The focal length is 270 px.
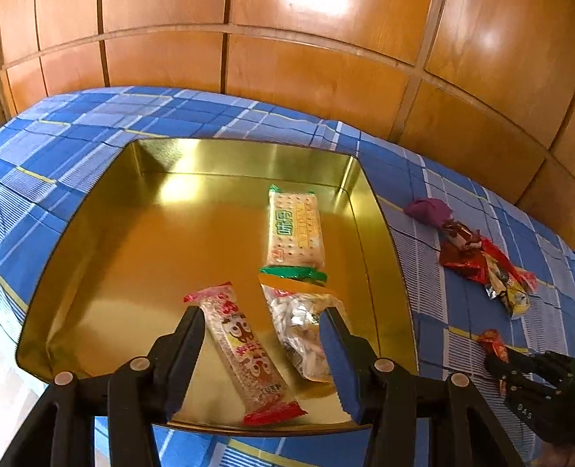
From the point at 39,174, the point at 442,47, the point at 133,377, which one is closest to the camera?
the point at 133,377

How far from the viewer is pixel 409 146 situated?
509 mm

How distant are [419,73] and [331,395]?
0.525 metres

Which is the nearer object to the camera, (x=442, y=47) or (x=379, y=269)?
(x=379, y=269)

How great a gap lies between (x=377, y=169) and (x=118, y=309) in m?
0.382

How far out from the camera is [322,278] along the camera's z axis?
0.232 m

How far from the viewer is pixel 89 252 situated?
0.206 meters

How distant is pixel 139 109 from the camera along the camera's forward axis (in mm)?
428

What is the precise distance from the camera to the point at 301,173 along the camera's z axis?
0.317 m

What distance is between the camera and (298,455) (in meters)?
0.138

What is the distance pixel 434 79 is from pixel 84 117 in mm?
702

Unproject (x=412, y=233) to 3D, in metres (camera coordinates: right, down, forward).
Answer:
(0.157, -0.001, 0.312)

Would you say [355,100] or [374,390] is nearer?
[374,390]

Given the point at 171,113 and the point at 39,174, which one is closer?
the point at 39,174

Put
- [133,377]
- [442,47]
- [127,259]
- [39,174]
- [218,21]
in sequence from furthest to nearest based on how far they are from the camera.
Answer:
[218,21], [442,47], [39,174], [127,259], [133,377]

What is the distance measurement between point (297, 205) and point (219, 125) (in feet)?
0.759

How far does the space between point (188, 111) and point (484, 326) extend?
0.562 meters

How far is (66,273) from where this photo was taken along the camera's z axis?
170mm

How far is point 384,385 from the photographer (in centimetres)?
6.6

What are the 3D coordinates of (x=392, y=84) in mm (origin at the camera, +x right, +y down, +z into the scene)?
(208, -284, 432)

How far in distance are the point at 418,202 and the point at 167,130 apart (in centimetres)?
38.9

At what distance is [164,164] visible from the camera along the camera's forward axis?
11.71 inches

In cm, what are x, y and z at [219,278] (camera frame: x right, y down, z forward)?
(-5.8, 3.9, 22.6)
